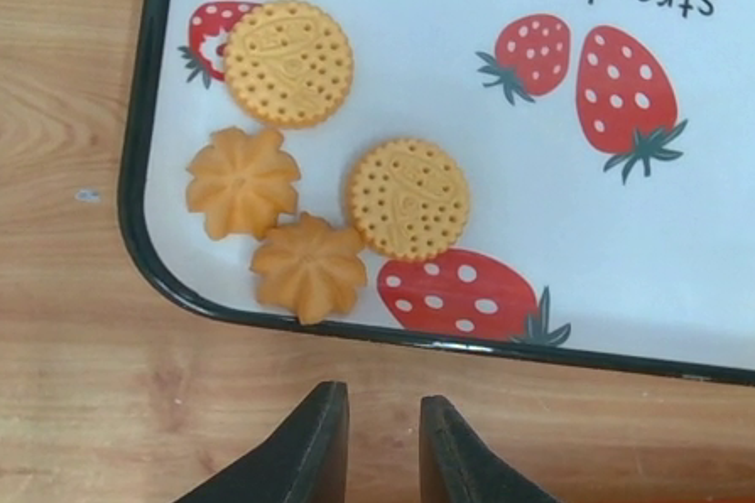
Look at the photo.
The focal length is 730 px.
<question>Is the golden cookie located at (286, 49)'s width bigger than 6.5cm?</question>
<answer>no</answer>
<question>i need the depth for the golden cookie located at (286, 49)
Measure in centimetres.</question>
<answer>~27.5cm</answer>
